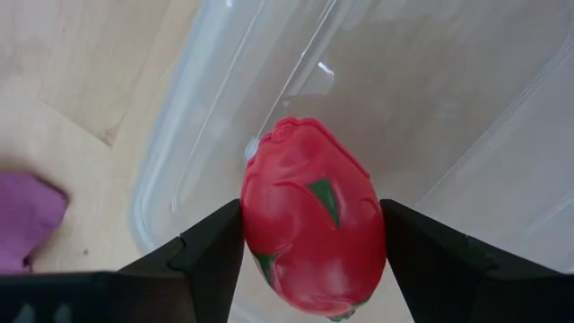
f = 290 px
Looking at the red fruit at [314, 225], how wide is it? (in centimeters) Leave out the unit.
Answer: 5.7
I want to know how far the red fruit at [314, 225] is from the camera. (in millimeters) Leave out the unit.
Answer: 85
